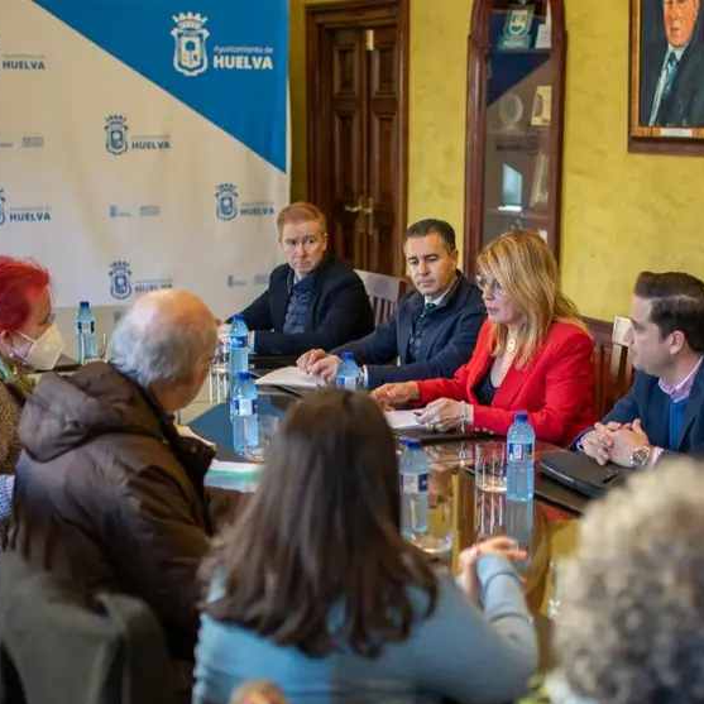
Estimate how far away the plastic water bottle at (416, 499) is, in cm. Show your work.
Opposite edges: (414, 444), (414, 542)
Actual size ≈ 18.8 cm
Apparent size = 542 - 444 = 98 px
Focal length ≈ 1410 px
Depth = focal length · actual size / apparent size = 1410 · 18.8 / 98 = 270.5 cm
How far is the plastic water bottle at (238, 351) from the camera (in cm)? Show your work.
Opposite edges: (235, 314), (235, 389)
Actual size ≈ 24.7 cm
Apparent size = 389 - 314 = 75 px
Depth = focal length · actual size / apparent size = 1410 · 24.7 / 75 = 464.4 cm
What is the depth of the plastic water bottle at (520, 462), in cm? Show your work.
Opposite edges: (520, 411), (519, 502)
Actual size ≈ 18.9 cm
Apparent size = √((520 - 519)² + (502 - 411)²) = 91 px
Depth = focal length · actual size / apparent size = 1410 · 18.9 / 91 = 292.8 cm
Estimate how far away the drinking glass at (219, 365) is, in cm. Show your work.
Opposite edges: (224, 324), (212, 406)
Actual size ≈ 26.2 cm
Apparent size = √((224 - 212)² + (406 - 324)²) = 83 px
Depth = focal length · actual size / apparent size = 1410 · 26.2 / 83 = 445.1 cm
